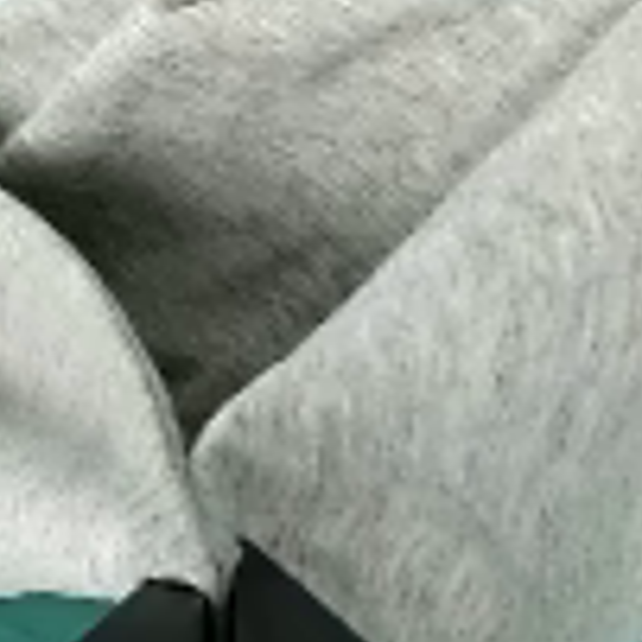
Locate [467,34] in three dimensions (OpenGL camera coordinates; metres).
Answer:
(0.025, 0.049, -0.255)

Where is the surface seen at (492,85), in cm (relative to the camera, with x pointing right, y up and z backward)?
(2.9, 4.0, -25.3)

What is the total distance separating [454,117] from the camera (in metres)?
0.257

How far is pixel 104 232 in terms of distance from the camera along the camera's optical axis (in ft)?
0.912

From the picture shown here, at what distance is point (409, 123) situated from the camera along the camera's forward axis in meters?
0.260

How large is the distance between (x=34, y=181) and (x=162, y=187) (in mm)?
25

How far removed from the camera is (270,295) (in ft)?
0.903

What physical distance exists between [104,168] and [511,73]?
7.6 cm

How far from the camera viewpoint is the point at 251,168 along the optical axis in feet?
0.885

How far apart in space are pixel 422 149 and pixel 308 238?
2.7 centimetres

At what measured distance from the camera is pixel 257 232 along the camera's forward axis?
273 mm

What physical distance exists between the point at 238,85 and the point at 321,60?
1.6 centimetres

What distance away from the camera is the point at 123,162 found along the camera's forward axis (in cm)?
27.2

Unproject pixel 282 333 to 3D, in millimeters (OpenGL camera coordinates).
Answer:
(-7, -2, -274)

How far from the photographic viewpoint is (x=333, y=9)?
0.259 m

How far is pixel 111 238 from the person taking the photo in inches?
10.96
